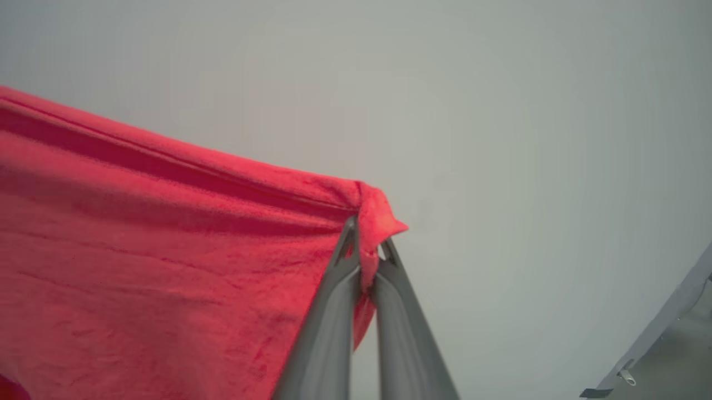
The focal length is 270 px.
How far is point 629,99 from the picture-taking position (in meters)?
0.199

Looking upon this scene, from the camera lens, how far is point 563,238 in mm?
252

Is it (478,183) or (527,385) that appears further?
(527,385)

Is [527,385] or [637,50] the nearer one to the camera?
[637,50]

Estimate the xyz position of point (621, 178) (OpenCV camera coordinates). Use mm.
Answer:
(228, -17, 225)

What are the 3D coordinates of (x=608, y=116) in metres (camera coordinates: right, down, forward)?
(0.197, -0.064, 0.205)

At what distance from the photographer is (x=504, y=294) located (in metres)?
0.282

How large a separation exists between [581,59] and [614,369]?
38.7 cm

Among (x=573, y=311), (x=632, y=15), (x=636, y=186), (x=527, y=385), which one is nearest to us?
(x=632, y=15)

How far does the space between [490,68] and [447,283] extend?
0.654 ft

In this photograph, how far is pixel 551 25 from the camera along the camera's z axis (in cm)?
18.1

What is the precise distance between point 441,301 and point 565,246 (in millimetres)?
131

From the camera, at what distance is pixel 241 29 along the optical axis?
0.871 ft

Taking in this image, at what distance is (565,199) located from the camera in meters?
0.236

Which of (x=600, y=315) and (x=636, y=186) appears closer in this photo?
(x=636, y=186)

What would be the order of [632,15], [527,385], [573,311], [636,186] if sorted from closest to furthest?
[632,15]
[636,186]
[573,311]
[527,385]

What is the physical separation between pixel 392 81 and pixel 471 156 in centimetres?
9.0

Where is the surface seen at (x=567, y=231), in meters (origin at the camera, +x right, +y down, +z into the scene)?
(0.197, 0.031, 0.249)

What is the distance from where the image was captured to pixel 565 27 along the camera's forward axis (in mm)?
181

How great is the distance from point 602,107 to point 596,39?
51mm

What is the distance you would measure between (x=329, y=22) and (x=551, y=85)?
199 mm

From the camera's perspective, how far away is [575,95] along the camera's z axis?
0.200 meters

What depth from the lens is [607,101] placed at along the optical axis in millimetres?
200
